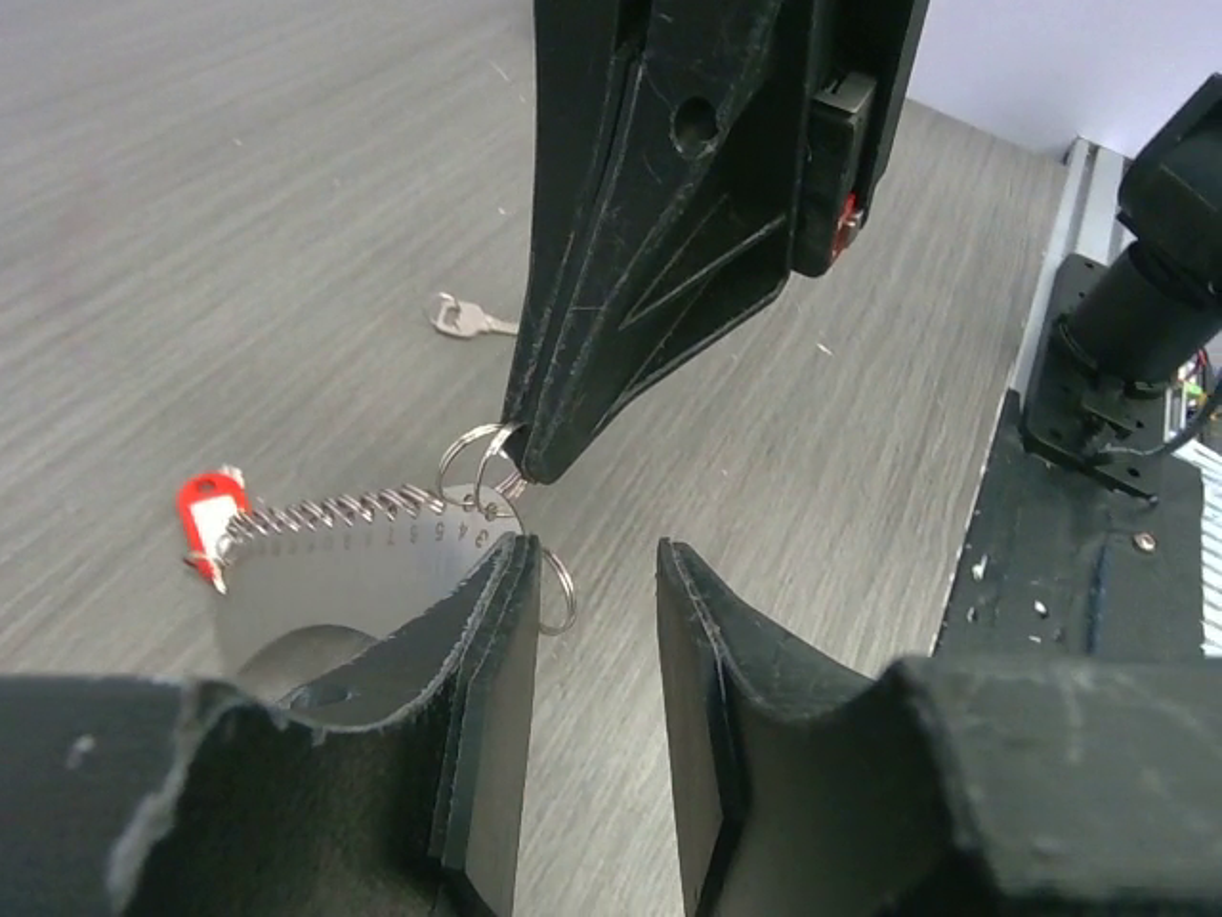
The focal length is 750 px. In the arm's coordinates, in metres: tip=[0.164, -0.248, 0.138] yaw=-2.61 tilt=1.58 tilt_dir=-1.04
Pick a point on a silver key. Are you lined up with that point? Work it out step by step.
Silver key: at (461, 319)
Going straight down, the gripper lands at: (539, 763)
Error right in the picture ≈ -0.049 m
Error up in the picture ≈ 0.203 m
Picture right, in the arm's axes = (cos(yaw), sin(yaw)) = (cos(-2.61), sin(-2.61)) = (-0.862, -0.507)
Picture up, in the arm's axes = (-sin(yaw), cos(yaw)) = (0.507, -0.862)
Move = error right * picture right + error up * picture up = -0.049 * (-0.862, -0.507) + 0.203 * (0.507, -0.862) = (0.145, -0.150) m
Target = tip + move = (0.164, -0.248) + (0.145, -0.150) = (0.309, -0.398) m
Length of the move = sqrt(0.145^2 + (-0.150)^2) = 0.209 m
Lined up (within 0.02 m)? 0.209 >= 0.02, so no
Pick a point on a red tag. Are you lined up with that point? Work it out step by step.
Red tag: at (210, 497)
Going straight down, the gripper lands at: (539, 763)
Error right in the picture ≈ -0.126 m
Error up in the picture ≈ 0.086 m
Picture right, in the arm's axes = (cos(yaw), sin(yaw)) = (cos(-2.61), sin(-2.61)) = (-0.862, -0.507)
Picture up, in the arm's axes = (-sin(yaw), cos(yaw)) = (0.507, -0.862)
Move = error right * picture right + error up * picture up = -0.126 * (-0.862, -0.507) + 0.086 * (0.507, -0.862) = (0.152, -0.010) m
Target = tip + move = (0.164, -0.248) + (0.152, -0.010) = (0.316, -0.258) m
Length of the move = sqrt(0.152^2 + (-0.010)^2) = 0.152 m
Lined up (within 0.02 m)? 0.152 >= 0.02, so no
